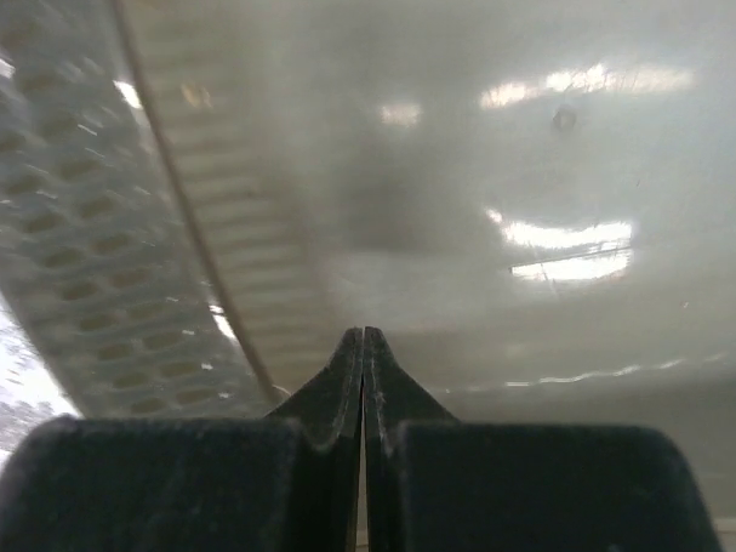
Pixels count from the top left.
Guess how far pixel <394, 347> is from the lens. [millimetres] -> About 212 millimetres from the camera.
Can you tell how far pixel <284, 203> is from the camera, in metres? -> Depth: 0.193 metres.
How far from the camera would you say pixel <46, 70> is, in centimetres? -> About 18.4 centimetres from the camera.
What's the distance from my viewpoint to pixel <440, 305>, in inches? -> Close to 7.9 inches.
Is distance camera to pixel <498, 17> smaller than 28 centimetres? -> yes
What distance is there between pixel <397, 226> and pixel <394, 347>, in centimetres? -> 5.6 centimetres
